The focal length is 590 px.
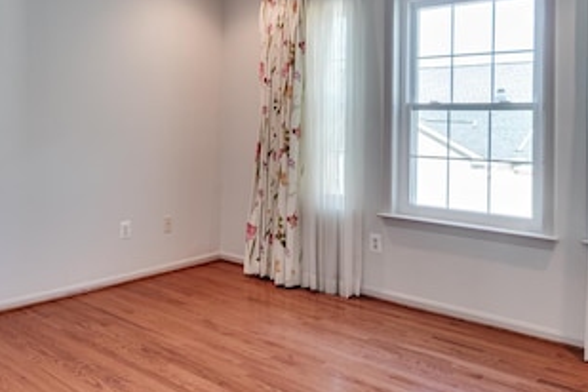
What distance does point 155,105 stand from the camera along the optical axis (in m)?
4.38

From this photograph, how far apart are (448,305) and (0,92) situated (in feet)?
10.0

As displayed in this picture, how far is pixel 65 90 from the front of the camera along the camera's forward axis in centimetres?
379

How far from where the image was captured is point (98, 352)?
3076 mm

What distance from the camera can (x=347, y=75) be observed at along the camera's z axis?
4005mm

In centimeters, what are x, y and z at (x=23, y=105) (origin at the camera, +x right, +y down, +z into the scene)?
(-172, -57, 358)

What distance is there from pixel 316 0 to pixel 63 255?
8.14 feet

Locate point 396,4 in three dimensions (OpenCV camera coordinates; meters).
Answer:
(0.67, -1.27, 3.86)

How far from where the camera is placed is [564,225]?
339cm

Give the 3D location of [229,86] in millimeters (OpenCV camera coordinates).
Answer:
(-547, -916, 4814)

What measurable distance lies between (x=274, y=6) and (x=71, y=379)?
285 cm

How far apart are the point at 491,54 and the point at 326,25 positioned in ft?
3.66

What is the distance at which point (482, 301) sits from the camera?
12.2 ft

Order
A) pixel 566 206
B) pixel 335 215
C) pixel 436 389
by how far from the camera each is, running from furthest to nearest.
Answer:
pixel 335 215, pixel 566 206, pixel 436 389

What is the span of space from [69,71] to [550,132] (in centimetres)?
299

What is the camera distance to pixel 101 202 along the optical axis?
13.5 feet

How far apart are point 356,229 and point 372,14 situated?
4.79ft

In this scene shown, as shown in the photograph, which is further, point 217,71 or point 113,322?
point 217,71

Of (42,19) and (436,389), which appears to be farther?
(42,19)

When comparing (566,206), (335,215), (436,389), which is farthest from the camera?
(335,215)

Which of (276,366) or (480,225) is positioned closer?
(276,366)

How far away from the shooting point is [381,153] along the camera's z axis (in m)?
4.02

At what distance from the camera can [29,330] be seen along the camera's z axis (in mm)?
3362
